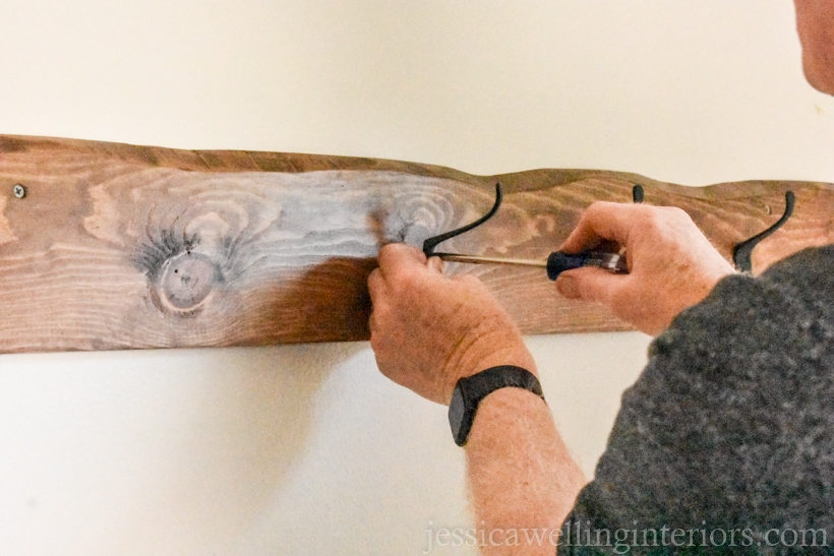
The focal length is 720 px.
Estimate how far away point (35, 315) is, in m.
0.509
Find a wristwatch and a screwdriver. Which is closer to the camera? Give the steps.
Wristwatch: at (480, 391), depth ≈ 53.6 cm
Screwdriver: at (551, 261), depth ≈ 59.4 cm
Comparison: 53.6 < 59.4
Closer to the camera: wristwatch
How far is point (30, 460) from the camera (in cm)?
52.5
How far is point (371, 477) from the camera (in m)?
0.628
